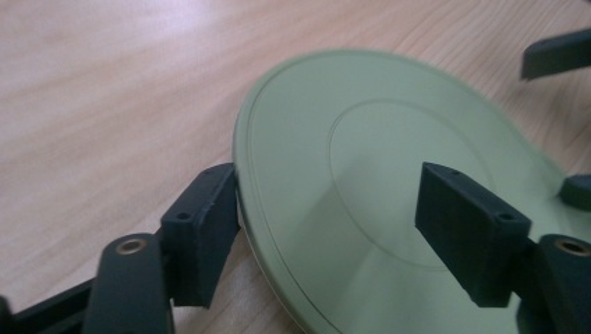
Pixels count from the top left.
Pixel (347, 152) or pixel (431, 107): which one is farther away from the camera? Answer in a sentence.
Answer:
Looking at pixel (347, 152) and pixel (431, 107), the one further back is pixel (431, 107).
Estimate depth: pixel (510, 73). Answer in a sentence.
Answer:
In this image, the depth of pixel (510, 73) is roughly 217 millimetres.
Which is farther out, pixel (513, 31) or pixel (127, 260)? Answer in a sentence.
Answer:
Between pixel (127, 260) and pixel (513, 31), the one that lies farther from the camera is pixel (513, 31).
